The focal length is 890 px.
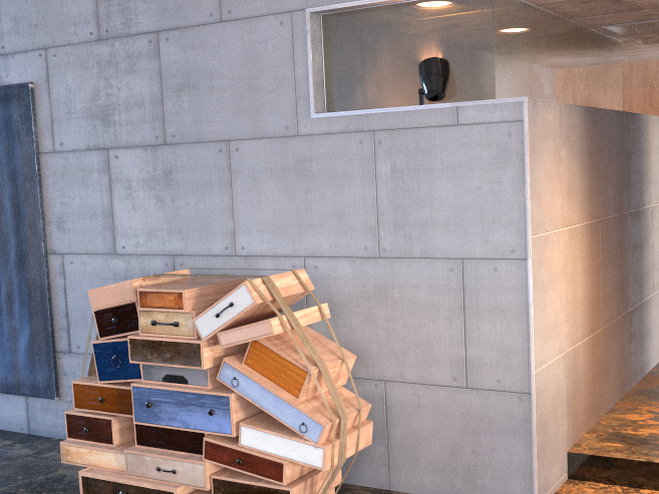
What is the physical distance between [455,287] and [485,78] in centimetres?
110

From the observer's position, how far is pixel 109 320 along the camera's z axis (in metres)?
5.10

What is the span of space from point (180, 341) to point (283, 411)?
691 mm

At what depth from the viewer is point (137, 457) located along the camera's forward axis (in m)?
4.97

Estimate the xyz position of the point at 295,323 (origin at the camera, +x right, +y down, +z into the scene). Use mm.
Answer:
(-170, 384, 4488)

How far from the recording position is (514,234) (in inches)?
176

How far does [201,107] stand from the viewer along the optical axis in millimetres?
5471

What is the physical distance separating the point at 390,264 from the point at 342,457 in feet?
3.55

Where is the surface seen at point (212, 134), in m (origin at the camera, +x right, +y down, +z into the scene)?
(-0.71, -0.68, 5.45)

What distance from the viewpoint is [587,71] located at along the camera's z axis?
594 cm

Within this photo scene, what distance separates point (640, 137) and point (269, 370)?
11.5ft

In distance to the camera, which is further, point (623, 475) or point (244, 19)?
point (244, 19)

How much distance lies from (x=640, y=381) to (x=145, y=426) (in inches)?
143

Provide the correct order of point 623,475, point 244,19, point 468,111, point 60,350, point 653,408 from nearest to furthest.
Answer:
point 468,111
point 623,475
point 244,19
point 653,408
point 60,350

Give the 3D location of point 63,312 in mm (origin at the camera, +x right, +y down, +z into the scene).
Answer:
(-1843, 455, 6307)

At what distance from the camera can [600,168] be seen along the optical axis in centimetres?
552

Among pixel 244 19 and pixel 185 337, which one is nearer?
pixel 185 337

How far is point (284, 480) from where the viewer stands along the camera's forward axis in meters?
4.46

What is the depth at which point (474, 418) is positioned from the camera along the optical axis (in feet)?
15.4

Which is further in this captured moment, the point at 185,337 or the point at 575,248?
the point at 575,248

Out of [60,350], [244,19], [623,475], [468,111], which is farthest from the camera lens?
[60,350]

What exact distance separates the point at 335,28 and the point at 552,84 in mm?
1365

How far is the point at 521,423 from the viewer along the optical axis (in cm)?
454
